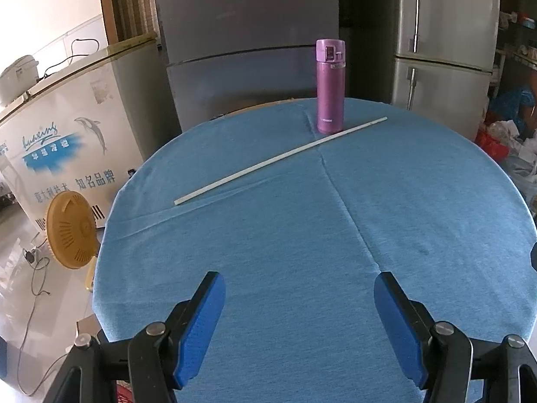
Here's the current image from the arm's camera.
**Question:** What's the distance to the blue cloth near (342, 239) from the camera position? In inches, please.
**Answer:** Somewhere near 15 inches.

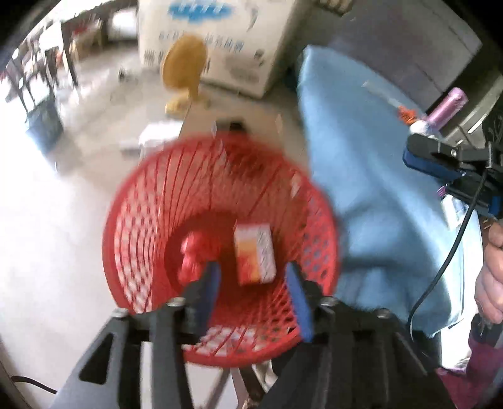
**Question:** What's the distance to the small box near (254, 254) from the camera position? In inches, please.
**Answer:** Somewhere near 10 inches.

